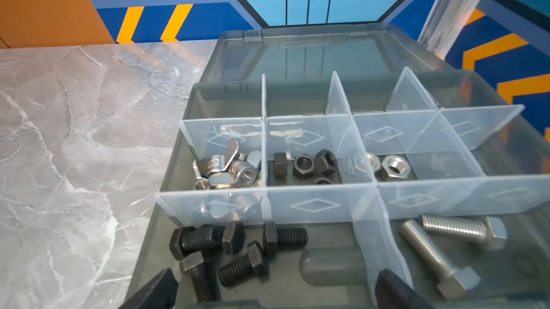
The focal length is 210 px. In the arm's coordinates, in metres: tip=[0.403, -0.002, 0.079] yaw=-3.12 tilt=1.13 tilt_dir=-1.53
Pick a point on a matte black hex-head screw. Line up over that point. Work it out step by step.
Matte black hex-head screw: at (249, 265)
Going straight down, the gripper lands at: (276, 299)
Gap right in the image: about -0.019 m
Gap up in the image: about 0.017 m
Image right, in the arm's axes = (cos(yaw), sin(yaw)) = (cos(-3.12), sin(-3.12)) = (-1.000, -0.022)
Image up, in the arm's axes = (-sin(yaw), cos(yaw)) = (0.022, -1.000)
Move = gap right * image right + gap up * image up = -0.019 * (-1.000, -0.022) + 0.017 * (0.022, -1.000) = (0.019, -0.017) m
New position = tip + move = (0.403, -0.002) + (0.019, -0.017) = (0.422, -0.019) m
Length of the move = sqrt(0.019^2 + (-0.017)^2) = 0.025 m
Lined up already (within 0.02 m)? 0.025 >= 0.02, so no
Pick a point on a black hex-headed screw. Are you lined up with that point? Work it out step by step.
Black hex-headed screw: at (204, 239)
Going straight down, the gripper lands at: (276, 299)
Gap right in the image: about -0.050 m
Gap up in the image: about 0.032 m
Image right, in the arm's axes = (cos(yaw), sin(yaw)) = (cos(-3.12), sin(-3.12)) = (-1.000, -0.022)
Image up, in the arm's axes = (-sin(yaw), cos(yaw)) = (0.022, -1.000)
Move = gap right * image right + gap up * image up = -0.050 * (-1.000, -0.022) + 0.032 * (0.022, -1.000) = (0.051, -0.031) m
New position = tip + move = (0.403, -0.002) + (0.051, -0.031) = (0.454, -0.033) m
Length of the move = sqrt(0.051^2 + (-0.031)^2) = 0.060 m
Lined up (within 0.02 m)? 0.060 >= 0.02, so no
